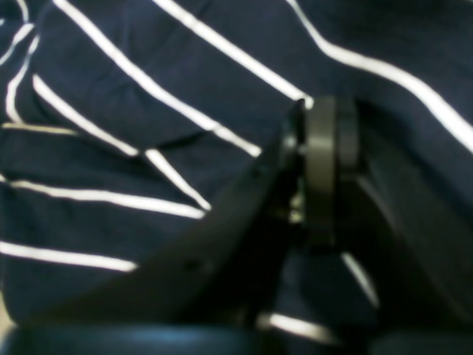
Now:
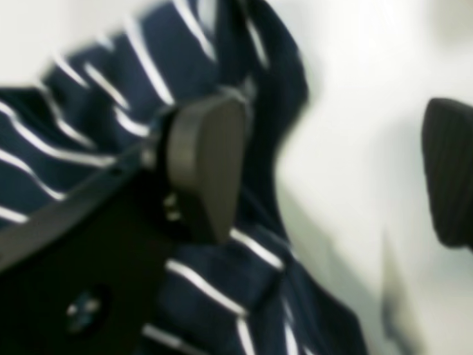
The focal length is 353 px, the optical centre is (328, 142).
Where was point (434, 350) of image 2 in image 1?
out of view
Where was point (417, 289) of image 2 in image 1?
out of view
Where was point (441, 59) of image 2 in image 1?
out of view
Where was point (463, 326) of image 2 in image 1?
out of view
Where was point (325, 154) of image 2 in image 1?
out of view
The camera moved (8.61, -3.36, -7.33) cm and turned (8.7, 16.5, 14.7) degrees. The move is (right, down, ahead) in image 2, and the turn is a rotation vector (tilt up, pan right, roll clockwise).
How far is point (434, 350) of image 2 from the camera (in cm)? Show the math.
Match in image 1: out of view, so can't triangulate
Depth by eye ≈ 17.5 cm
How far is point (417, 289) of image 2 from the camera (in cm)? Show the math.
Match in image 1: out of view, so can't triangulate
Depth by eye ≈ 17.8 cm
